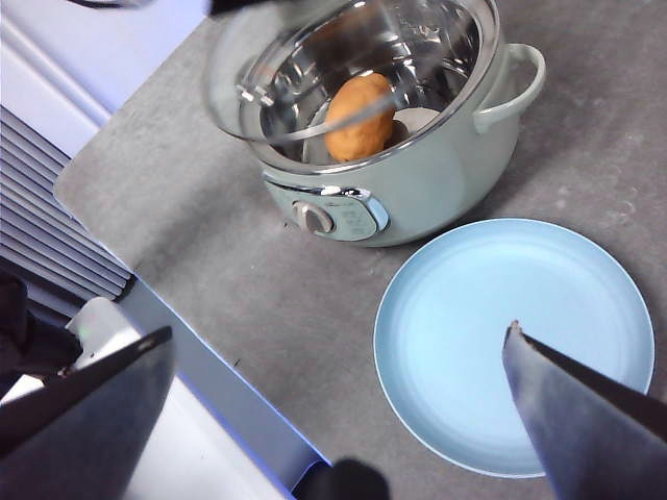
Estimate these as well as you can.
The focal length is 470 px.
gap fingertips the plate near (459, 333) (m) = 0.278
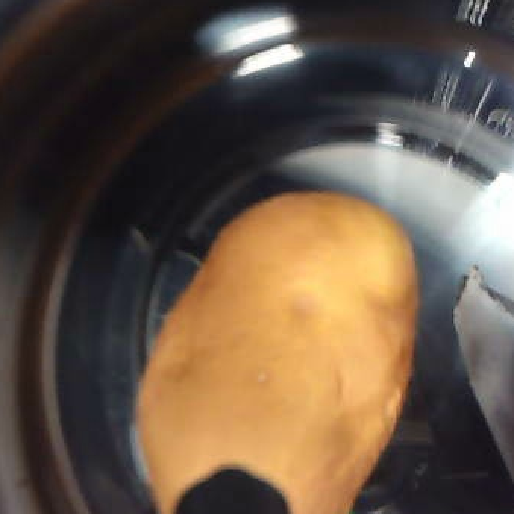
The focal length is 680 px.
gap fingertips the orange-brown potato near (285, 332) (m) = 0.022
